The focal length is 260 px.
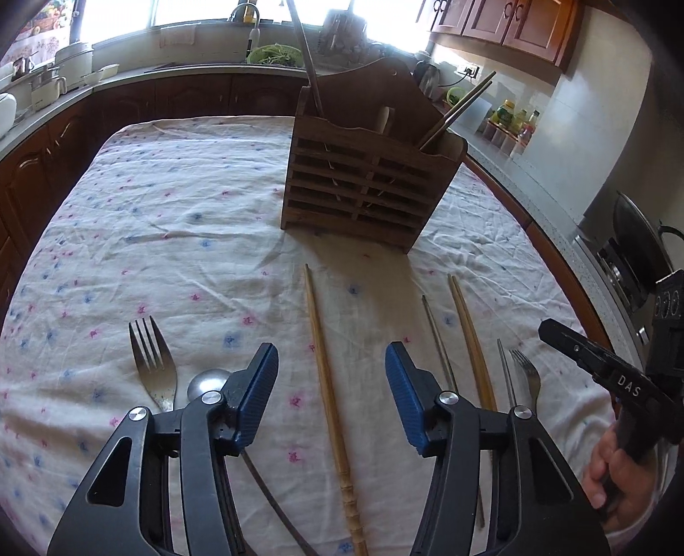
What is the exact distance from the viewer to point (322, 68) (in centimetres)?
105.6

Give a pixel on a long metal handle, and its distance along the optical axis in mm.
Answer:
(306, 56), 146 mm

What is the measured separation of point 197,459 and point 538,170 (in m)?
1.061

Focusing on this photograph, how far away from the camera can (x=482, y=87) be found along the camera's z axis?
0.180 metres

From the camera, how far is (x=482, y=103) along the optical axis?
71.8cm

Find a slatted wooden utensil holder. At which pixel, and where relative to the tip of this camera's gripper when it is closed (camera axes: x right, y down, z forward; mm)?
[364, 188], offset (31, -115, 90)

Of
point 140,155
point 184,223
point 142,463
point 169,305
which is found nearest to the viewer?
point 142,463

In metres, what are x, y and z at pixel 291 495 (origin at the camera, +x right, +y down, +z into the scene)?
(-0.022, 0.125, 0.115)

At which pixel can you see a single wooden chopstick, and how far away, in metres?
[327, 381], 0.166 metres

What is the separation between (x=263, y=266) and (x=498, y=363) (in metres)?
0.238

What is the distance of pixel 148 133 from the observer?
0.328 metres

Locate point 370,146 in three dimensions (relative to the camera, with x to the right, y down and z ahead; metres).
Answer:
(0.033, -0.107, 0.189)

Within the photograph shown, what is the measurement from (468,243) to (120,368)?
0.399 metres

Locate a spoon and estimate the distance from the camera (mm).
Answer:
[207,383], 145 mm

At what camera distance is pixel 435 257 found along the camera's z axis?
0.938 ft

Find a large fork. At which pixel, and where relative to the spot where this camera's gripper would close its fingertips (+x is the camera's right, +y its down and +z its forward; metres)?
(152,364), offset (-0.116, 0.020, 0.009)

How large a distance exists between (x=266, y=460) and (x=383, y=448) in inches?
2.95

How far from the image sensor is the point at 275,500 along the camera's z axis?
0.110 meters

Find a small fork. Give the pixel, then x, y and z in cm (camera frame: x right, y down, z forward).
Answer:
(528, 372), at (20.2, 9.3, 19.8)

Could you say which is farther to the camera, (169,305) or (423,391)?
(169,305)

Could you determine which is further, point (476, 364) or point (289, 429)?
point (476, 364)

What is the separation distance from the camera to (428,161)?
0.195m

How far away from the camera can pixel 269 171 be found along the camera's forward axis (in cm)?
31.5
